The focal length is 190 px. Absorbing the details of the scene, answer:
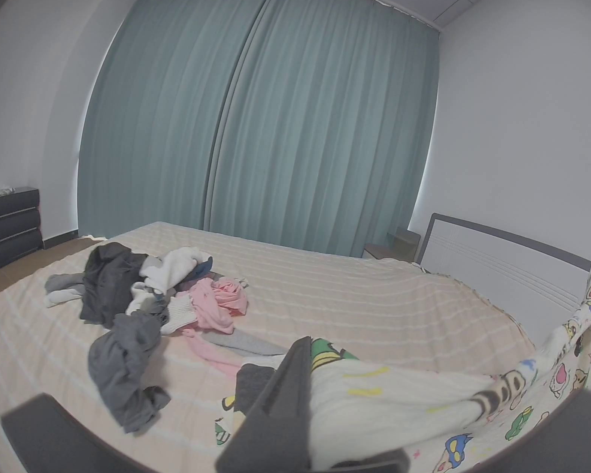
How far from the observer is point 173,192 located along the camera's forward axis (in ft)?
4.682

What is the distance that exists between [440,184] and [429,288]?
38.04 inches

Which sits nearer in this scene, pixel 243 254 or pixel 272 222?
pixel 243 254

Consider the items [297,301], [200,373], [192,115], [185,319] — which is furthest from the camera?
[192,115]

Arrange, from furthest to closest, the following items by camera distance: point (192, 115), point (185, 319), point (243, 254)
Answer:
1. point (192, 115)
2. point (243, 254)
3. point (185, 319)

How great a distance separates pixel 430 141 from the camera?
1404mm

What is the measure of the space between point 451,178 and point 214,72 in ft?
6.528

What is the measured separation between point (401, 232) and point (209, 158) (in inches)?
67.65

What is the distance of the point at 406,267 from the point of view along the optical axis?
1202mm

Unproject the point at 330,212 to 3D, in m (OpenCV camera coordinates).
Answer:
(0.279, -0.189, 1.513)

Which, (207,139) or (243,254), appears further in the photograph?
(207,139)

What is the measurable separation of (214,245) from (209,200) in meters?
0.575

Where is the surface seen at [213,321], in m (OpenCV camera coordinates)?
(-0.194, 0.195, 0.413)

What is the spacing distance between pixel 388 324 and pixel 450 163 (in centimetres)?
133.2

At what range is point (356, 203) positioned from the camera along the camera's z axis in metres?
1.517

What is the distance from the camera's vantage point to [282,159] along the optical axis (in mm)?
1405

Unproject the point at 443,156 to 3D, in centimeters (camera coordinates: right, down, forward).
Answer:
(118.0, -66.0, 123.5)

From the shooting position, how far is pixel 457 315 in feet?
1.849

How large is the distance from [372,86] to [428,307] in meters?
1.662

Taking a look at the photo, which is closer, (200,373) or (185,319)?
(200,373)

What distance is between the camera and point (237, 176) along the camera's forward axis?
1.421m

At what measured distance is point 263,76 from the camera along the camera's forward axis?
4.043 ft

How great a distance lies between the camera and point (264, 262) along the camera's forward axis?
955 mm
